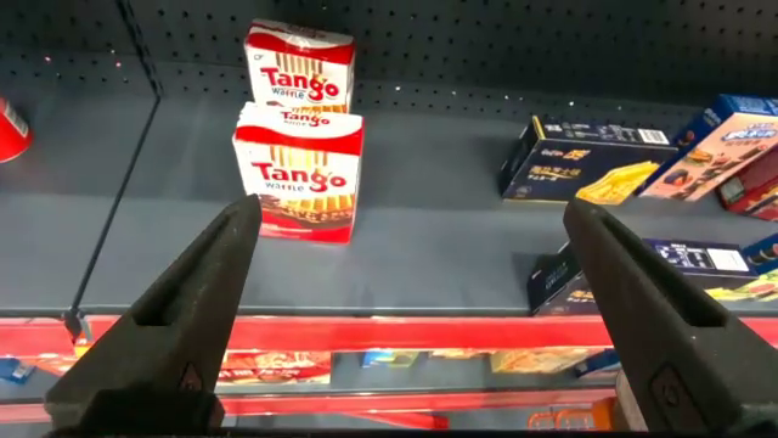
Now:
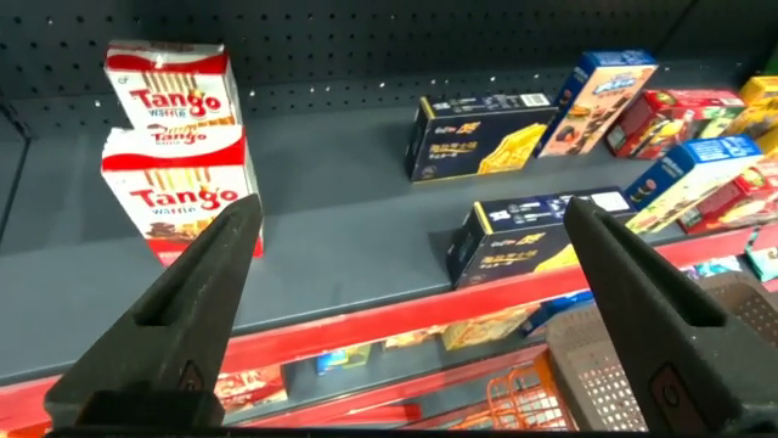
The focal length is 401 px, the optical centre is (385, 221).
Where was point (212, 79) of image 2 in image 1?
[337, 67]
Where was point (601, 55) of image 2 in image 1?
[741, 100]
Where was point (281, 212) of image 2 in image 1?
[372, 206]
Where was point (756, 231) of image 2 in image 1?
out of view
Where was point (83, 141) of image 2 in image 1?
[203, 106]
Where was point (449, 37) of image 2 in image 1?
[568, 57]
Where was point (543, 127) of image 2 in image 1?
[656, 166]
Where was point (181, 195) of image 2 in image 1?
[295, 173]
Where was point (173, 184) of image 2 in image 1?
[291, 162]
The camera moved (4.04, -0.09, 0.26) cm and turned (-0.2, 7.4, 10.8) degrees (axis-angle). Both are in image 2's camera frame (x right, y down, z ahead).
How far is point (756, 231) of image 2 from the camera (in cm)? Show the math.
In image 1: out of view, so can't triangulate
Estimated depth ≈ 56.5 cm
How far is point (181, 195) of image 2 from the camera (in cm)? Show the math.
In image 1: (295, 173)
Lens distortion: small
Without the rotation = (295, 173) rotated by (0.2, -7.4, -10.8) degrees = (231, 193)
Parallax in x = 231 - 181 = 50 px
Pixels from centre = 231 - 385 = -154 px
Depth = (focal length · move right - pixels from centre · move ahead) / parallax = (401 · 4.04 - (-154) · 0.26) / 50 = (1620.04 - (-40.04)) / 50 = 1660.08 / 50 = 33.2 cm
